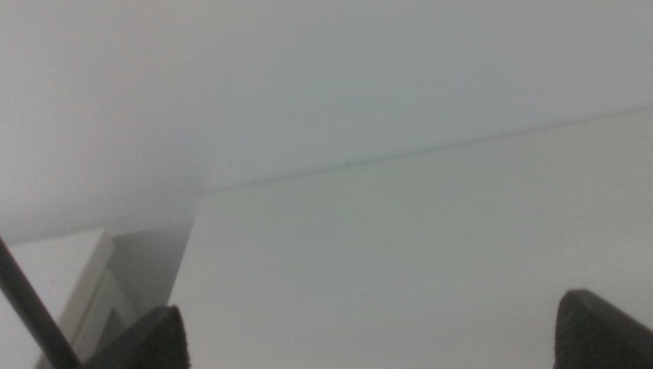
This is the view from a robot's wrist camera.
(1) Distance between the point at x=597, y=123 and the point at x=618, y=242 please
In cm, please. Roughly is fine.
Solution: 20 centimeters
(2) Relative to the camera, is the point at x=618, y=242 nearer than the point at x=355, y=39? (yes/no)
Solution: yes
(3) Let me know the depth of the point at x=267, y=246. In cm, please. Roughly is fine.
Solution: 58 centimeters
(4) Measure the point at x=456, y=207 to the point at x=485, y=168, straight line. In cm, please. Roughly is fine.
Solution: 7 centimeters
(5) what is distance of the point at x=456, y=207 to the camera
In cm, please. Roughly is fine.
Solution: 56 centimeters
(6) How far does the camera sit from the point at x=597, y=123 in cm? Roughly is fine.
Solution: 62 centimeters
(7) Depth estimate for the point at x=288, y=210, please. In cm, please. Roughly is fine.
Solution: 62 centimeters
